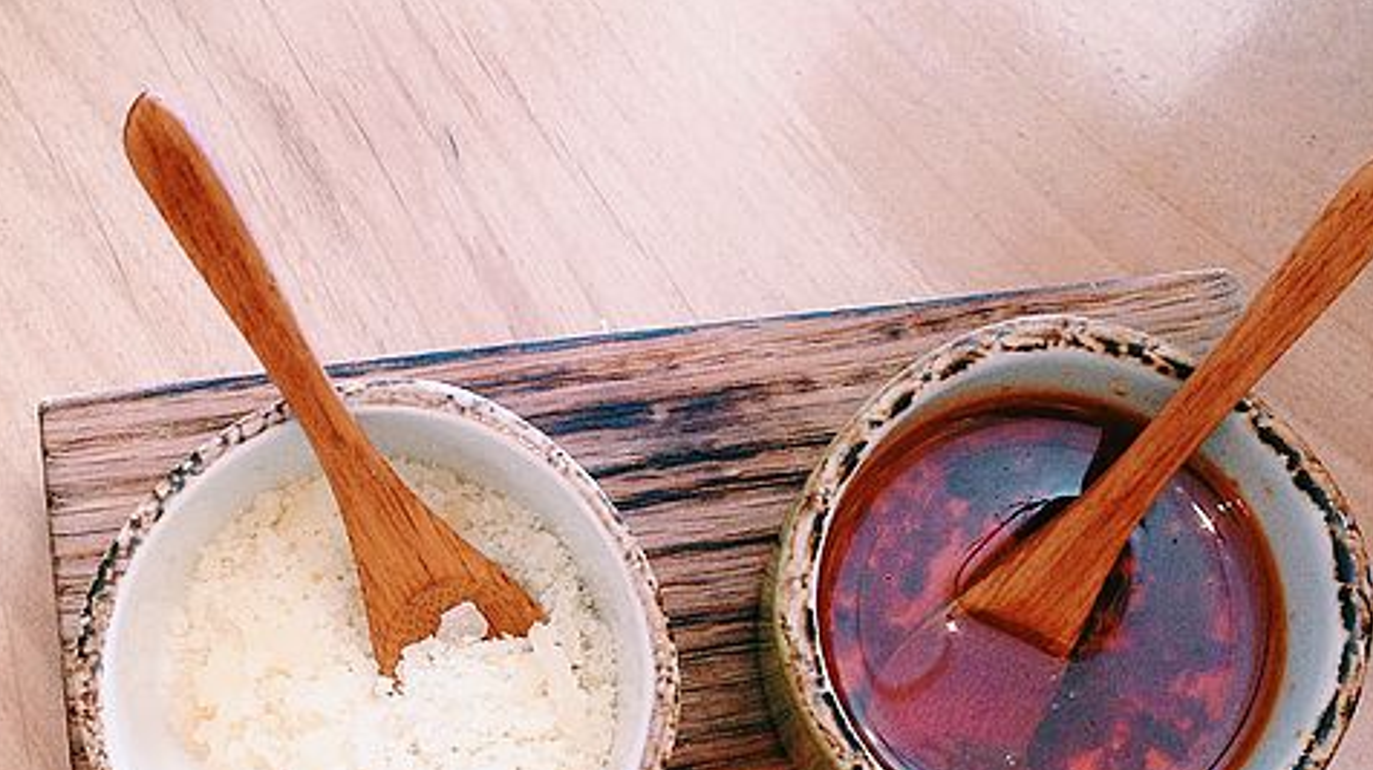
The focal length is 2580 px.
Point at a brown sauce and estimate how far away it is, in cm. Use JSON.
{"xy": [1008, 690], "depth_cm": 32.6}
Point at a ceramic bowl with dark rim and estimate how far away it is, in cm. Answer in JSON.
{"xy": [1224, 459], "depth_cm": 32.3}
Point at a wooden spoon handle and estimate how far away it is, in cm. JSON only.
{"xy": [246, 286], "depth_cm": 29.6}
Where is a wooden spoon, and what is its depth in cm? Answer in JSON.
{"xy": [347, 457], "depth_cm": 31.1}
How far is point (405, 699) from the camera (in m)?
0.323
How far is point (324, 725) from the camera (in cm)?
32.3
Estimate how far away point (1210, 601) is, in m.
0.327
